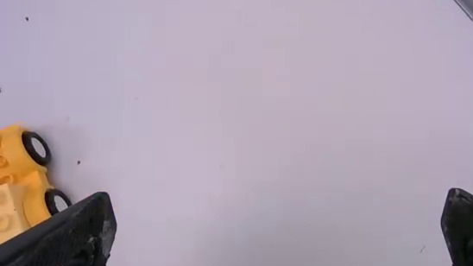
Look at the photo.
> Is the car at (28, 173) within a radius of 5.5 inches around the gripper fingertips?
No
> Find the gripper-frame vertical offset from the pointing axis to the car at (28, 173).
3.2 inches down
